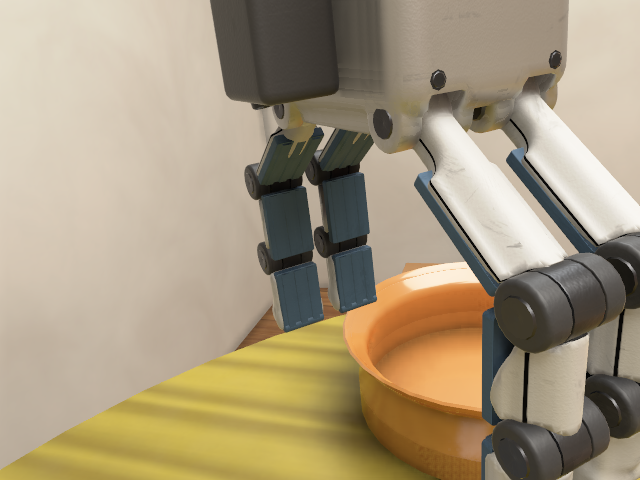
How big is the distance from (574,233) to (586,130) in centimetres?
193.3

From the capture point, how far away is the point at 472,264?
0.384 feet

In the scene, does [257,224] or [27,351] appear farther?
[257,224]

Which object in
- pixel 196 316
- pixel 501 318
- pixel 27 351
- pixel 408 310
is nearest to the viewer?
pixel 501 318

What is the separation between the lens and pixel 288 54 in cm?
13.2

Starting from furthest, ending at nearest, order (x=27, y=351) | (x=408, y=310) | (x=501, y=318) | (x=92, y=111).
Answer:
(x=92, y=111), (x=27, y=351), (x=408, y=310), (x=501, y=318)

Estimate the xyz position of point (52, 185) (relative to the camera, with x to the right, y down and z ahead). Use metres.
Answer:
(-0.563, -0.115, 1.182)

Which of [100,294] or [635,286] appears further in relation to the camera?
[100,294]

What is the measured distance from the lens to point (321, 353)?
0.476m

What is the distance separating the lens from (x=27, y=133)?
1121mm

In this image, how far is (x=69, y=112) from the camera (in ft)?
4.023

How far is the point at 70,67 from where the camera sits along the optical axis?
4.029ft

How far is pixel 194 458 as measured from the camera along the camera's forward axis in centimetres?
37.2

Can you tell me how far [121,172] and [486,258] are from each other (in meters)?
1.391

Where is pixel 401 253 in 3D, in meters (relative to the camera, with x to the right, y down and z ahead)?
(0.319, 0.053, 2.202)

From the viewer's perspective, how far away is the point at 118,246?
1382mm

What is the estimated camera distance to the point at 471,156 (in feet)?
0.400

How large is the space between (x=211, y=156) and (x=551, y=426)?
5.781 ft

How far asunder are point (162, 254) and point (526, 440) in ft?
4.981

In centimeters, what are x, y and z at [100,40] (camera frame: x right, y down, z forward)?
(-51.4, -46.7, 131.7)

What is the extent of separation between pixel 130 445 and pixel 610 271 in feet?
1.203

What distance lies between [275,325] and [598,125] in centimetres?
130.5

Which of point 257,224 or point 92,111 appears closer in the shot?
point 92,111
